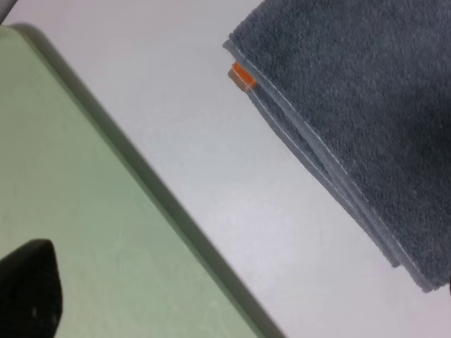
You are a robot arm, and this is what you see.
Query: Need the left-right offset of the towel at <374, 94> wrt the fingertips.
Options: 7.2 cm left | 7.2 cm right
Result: 7.2 cm right
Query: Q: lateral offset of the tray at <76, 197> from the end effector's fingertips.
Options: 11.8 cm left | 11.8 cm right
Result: 11.8 cm left
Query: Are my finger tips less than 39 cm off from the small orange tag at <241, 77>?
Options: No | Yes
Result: Yes
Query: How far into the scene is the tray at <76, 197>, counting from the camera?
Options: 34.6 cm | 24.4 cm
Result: 34.6 cm
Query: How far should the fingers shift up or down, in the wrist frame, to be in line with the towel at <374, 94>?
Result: 0.3 cm up.
